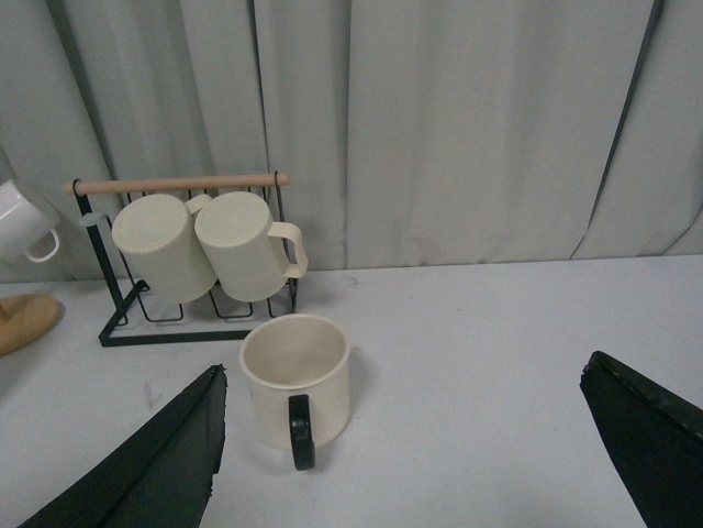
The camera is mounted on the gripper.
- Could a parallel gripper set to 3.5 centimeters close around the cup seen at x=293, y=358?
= No.
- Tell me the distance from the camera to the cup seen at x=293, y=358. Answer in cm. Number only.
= 44.0
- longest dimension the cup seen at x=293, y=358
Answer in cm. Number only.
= 13.3
